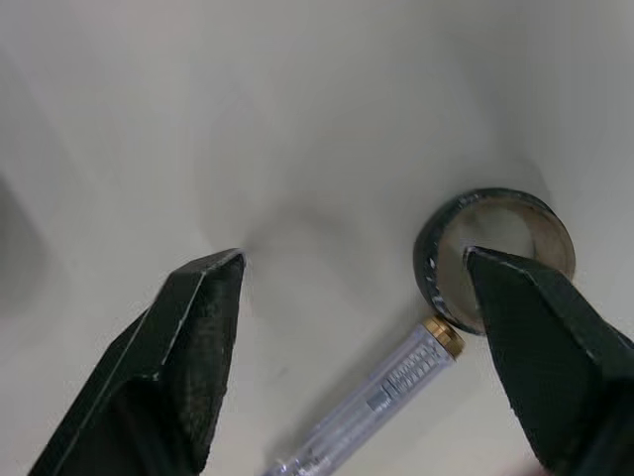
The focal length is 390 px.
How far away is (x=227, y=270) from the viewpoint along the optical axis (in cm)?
9.1

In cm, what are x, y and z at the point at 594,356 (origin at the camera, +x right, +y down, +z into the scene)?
(4.2, 1.7, 5.7)

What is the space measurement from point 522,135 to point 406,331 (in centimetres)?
6.2

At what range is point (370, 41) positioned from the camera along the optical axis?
97 millimetres

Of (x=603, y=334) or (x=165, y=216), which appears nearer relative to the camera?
(x=603, y=334)

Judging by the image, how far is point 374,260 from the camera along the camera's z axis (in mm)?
104

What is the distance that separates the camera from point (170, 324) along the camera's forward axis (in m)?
0.06

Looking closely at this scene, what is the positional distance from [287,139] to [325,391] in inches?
2.69

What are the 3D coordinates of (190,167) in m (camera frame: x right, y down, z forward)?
(-0.031, -0.018, 0.096)

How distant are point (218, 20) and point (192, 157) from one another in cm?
3.3

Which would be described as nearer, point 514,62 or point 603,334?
point 603,334

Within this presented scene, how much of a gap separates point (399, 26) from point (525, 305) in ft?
0.24

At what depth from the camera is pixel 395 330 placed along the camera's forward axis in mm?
107

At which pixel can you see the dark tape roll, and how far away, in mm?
(430,262), 103 mm

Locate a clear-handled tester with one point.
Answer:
(395, 382)

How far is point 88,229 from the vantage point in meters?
0.10

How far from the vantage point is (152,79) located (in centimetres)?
9.3

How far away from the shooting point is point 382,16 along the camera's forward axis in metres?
0.10
